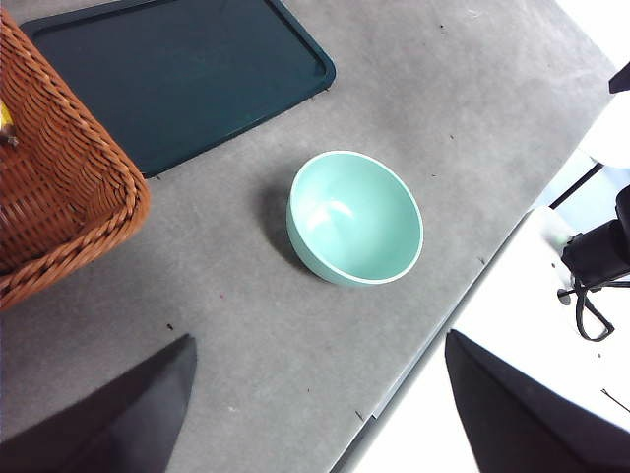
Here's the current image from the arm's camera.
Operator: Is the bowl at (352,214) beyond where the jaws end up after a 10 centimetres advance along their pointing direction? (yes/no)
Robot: yes
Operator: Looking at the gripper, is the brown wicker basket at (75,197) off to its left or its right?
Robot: left
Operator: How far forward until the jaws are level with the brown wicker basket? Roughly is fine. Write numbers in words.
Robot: twenty centimetres
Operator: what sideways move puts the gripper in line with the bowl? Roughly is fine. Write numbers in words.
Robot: three centimetres to the right
